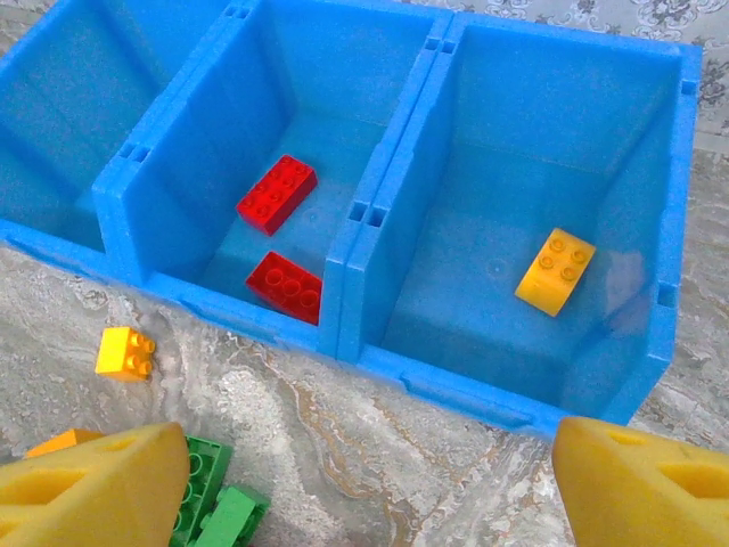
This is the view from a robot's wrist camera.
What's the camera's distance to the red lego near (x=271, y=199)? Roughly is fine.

352 mm

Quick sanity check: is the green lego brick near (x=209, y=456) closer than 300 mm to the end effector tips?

yes

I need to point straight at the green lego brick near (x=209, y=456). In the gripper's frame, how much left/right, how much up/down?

left by 100 mm and down by 152 mm

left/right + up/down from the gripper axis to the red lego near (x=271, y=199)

left by 75 mm and down by 25 mm

